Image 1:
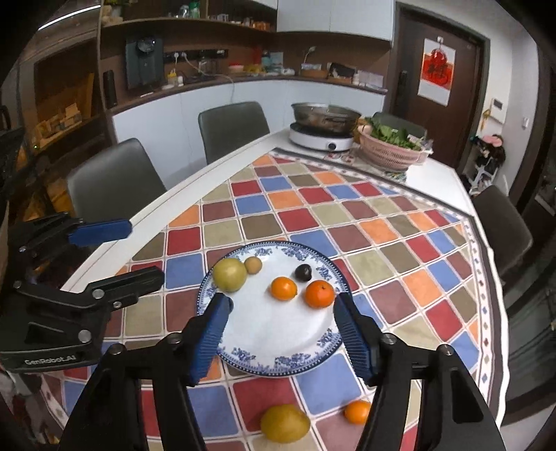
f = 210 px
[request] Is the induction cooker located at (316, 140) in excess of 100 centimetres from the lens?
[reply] Nope
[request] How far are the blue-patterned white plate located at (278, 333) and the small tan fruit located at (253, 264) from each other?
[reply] 10.9 centimetres
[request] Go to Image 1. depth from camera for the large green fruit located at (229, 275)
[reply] 28.0 centimetres
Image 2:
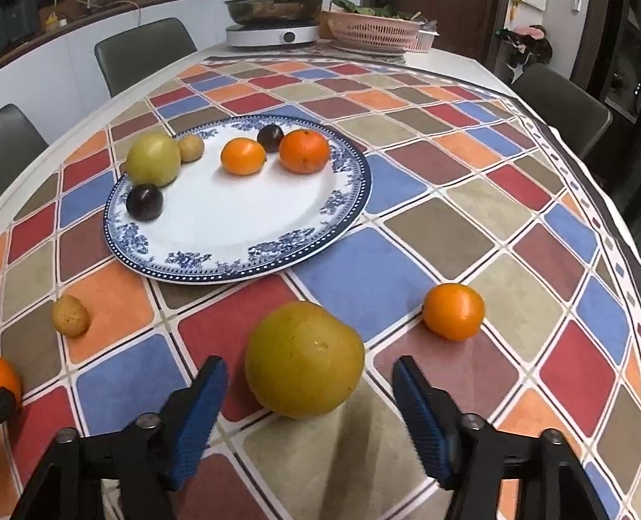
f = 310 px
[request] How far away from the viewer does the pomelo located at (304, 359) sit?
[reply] 10.6 centimetres
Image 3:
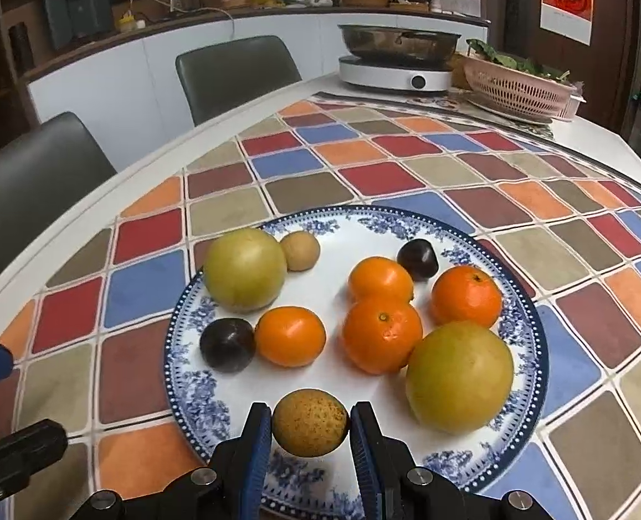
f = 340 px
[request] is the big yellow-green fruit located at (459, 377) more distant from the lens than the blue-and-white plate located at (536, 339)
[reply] Nope
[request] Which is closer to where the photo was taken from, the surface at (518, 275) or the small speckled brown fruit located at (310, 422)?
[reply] The small speckled brown fruit located at (310, 422)
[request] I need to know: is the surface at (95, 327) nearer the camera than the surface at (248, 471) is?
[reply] Nope
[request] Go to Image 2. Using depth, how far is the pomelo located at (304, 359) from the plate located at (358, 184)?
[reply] 15.1 centimetres
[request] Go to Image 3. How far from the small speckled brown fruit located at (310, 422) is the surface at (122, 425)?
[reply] 11.9 centimetres
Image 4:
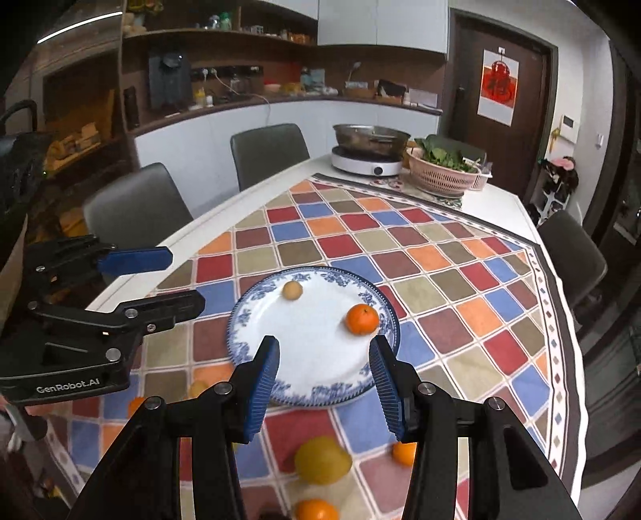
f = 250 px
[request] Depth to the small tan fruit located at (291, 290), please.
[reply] 33.8 centimetres
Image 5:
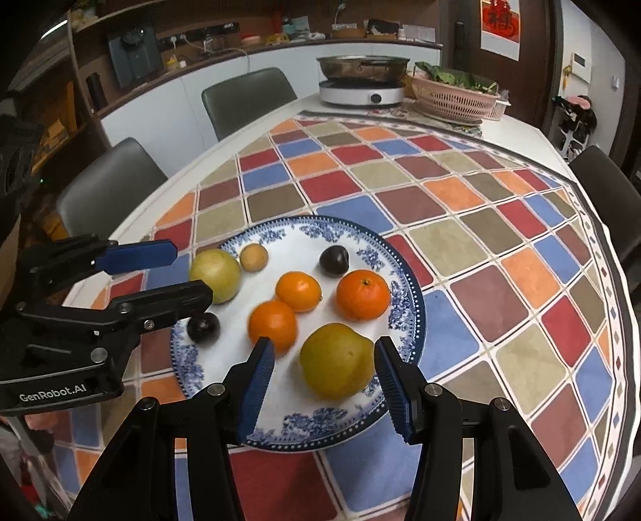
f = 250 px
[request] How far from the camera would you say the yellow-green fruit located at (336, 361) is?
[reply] 13.3 centimetres
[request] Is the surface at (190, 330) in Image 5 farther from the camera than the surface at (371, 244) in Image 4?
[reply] Nope
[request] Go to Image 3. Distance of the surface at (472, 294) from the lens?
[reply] 16.8 centimetres
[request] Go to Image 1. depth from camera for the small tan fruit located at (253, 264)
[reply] 31.8 centimetres
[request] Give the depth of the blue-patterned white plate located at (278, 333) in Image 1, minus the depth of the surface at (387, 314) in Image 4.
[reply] -5.7 centimetres
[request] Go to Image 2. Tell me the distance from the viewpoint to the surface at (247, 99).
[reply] 37.3 centimetres
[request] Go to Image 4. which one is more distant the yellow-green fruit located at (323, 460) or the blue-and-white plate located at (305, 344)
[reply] The blue-and-white plate
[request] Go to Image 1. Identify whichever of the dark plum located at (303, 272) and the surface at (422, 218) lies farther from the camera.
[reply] The surface at (422, 218)
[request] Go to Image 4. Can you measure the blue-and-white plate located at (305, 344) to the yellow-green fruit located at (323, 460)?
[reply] 15.2 centimetres
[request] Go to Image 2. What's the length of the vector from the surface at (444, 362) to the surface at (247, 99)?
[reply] 39.2 centimetres
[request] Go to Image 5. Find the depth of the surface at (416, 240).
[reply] 24.2 centimetres
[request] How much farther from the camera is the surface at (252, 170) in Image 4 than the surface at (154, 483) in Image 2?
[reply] 78.2 centimetres
